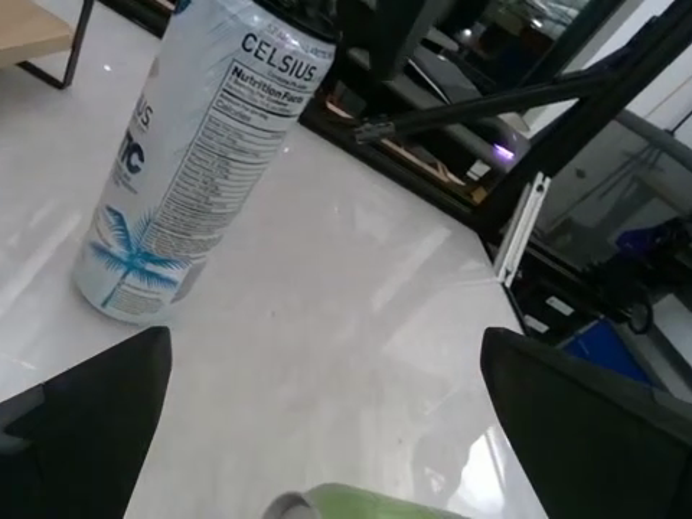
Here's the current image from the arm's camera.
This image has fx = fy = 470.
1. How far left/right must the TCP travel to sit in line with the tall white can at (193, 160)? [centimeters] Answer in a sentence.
Lining my fingers up with the tall white can at (193, 160) takes a sideways move of 4.1 centimeters to the left.
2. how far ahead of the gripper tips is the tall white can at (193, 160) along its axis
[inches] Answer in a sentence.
Looking down the gripper's axis, the fingertips are behind the tall white can at (193, 160) by 2.7 inches.
